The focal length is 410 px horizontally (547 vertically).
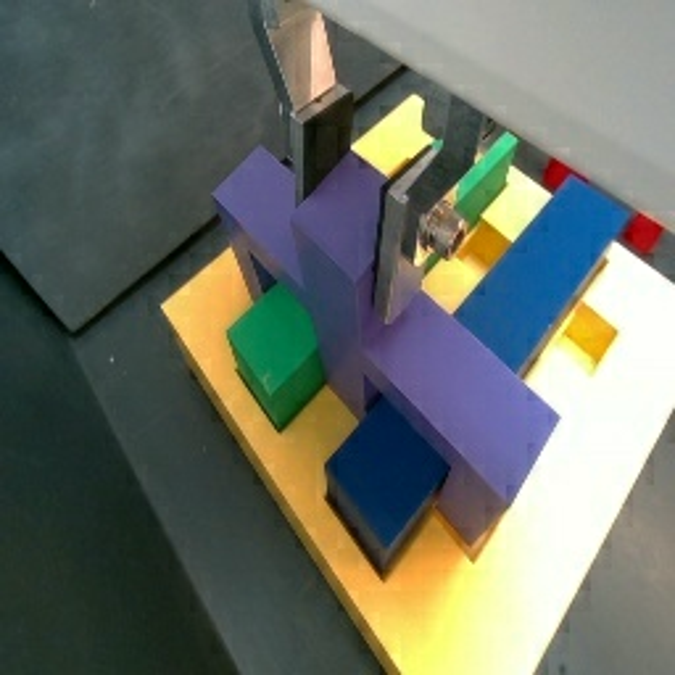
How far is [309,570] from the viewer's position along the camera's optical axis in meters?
0.233

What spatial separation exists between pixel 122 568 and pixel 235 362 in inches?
3.66

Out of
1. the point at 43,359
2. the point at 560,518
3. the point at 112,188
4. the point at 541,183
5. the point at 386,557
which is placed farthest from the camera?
the point at 541,183

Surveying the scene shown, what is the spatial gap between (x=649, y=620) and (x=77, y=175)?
412 mm

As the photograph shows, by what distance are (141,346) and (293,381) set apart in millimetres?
163

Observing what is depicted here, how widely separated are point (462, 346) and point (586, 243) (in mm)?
123

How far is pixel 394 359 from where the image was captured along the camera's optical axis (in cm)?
14.9

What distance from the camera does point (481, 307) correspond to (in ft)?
0.681

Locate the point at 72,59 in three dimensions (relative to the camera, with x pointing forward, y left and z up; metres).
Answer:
(0.288, 0.181, 0.149)

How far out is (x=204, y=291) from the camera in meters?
0.253

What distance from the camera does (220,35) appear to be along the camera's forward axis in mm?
336

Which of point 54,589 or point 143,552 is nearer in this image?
point 54,589

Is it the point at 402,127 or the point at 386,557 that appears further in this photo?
the point at 402,127

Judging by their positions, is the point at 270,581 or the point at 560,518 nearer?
the point at 560,518

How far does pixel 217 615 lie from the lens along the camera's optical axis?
0.226 metres

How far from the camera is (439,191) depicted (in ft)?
0.354

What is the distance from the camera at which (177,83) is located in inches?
12.69

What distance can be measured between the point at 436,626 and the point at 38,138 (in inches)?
13.09

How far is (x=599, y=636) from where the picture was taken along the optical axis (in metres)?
0.214

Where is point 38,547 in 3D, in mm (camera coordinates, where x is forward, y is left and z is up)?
(160, 114, -61)

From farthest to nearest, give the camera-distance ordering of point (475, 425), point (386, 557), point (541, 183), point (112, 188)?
point (541, 183) → point (112, 188) → point (386, 557) → point (475, 425)

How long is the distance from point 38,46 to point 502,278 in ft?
1.054

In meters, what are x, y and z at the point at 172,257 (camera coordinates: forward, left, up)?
(0.339, 0.129, 0.051)
